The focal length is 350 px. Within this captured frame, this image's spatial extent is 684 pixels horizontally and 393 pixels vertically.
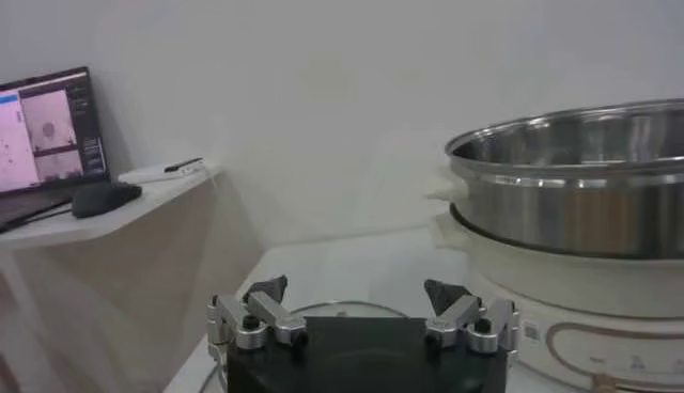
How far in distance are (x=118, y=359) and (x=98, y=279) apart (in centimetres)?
26.6

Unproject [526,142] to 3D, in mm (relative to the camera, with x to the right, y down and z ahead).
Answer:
(254, -77, 485)

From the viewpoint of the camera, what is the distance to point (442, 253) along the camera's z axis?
24.75 inches

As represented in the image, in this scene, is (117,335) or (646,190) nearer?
(646,190)

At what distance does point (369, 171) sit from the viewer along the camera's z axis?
0.73 metres

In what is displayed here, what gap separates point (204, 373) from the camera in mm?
472

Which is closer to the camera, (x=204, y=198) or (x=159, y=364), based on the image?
(x=204, y=198)

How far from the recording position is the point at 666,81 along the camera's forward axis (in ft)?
1.94

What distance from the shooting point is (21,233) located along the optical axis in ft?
1.62

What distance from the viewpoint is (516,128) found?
48.5 centimetres

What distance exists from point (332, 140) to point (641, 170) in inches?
21.31

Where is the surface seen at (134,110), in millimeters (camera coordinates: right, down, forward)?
(-457, -191, 761)

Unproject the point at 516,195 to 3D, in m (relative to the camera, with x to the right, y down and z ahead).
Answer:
(0.148, -0.002, 0.299)

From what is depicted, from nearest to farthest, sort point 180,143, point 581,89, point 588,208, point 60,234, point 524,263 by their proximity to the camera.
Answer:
1. point 588,208
2. point 524,263
3. point 60,234
4. point 581,89
5. point 180,143

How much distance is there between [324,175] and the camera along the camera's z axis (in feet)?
2.44

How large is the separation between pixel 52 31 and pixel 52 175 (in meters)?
0.31

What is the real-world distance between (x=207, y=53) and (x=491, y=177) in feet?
2.05

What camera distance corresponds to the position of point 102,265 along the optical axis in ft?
2.96

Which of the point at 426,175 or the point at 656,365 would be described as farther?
the point at 426,175

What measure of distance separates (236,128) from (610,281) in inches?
26.52

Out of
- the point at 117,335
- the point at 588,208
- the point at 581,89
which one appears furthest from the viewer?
the point at 117,335

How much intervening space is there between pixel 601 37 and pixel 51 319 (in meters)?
1.47

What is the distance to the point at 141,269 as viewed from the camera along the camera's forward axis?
2.909ft
